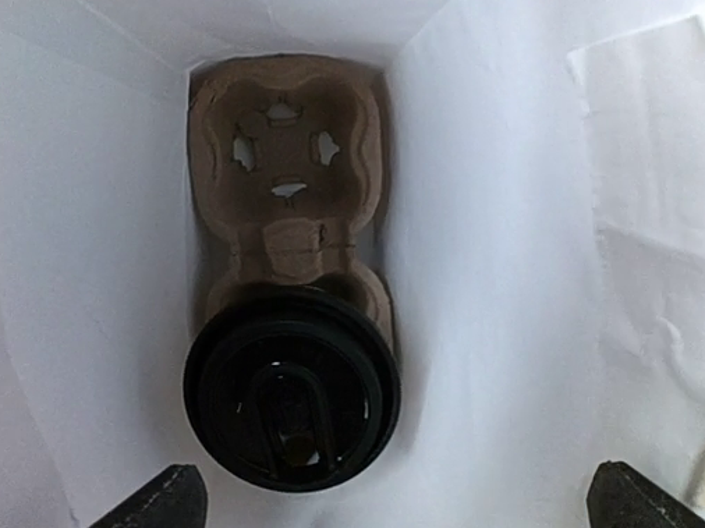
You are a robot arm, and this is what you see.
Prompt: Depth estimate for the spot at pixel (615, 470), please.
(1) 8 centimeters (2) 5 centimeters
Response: 1

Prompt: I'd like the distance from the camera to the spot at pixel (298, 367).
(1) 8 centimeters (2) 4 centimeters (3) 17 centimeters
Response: 3

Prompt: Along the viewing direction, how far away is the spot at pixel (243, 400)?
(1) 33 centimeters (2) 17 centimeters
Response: 2

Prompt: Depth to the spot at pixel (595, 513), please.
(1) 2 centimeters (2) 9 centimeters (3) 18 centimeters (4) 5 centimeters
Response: 2

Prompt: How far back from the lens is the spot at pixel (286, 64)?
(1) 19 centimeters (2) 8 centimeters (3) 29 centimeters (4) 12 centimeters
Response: 1

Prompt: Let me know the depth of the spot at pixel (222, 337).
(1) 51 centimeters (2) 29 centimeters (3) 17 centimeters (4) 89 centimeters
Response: 3

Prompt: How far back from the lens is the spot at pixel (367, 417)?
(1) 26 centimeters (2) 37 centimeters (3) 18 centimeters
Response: 3

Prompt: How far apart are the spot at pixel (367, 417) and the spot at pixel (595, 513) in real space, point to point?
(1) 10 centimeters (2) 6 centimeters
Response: 1

